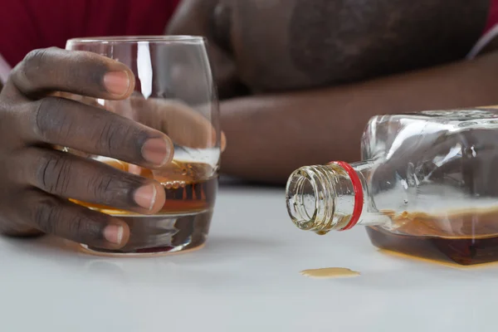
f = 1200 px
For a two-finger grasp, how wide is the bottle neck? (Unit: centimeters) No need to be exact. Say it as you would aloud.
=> Three centimetres.
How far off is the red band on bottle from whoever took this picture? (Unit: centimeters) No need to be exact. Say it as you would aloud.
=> Fifty-two centimetres.
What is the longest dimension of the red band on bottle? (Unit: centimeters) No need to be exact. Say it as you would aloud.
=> Three centimetres.
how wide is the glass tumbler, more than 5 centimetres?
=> Yes.
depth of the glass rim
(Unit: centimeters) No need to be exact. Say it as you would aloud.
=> Fifty-five centimetres.
